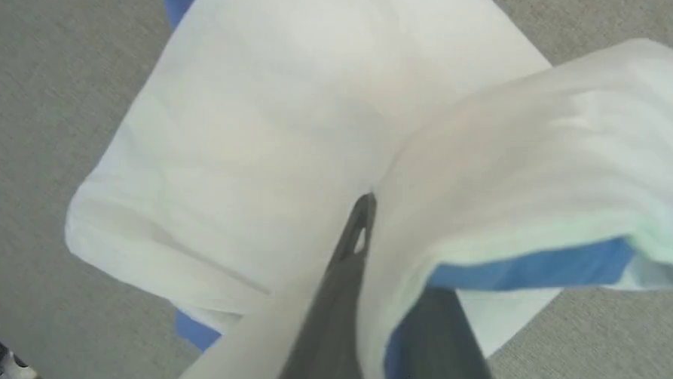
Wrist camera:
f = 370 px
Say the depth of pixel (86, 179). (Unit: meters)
0.176 meters
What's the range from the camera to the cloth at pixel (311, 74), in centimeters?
15.7 centimeters
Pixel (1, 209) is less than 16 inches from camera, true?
Yes
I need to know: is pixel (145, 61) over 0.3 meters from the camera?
No
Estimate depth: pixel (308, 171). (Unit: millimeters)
165 millimeters
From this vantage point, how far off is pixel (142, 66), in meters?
0.180 meters
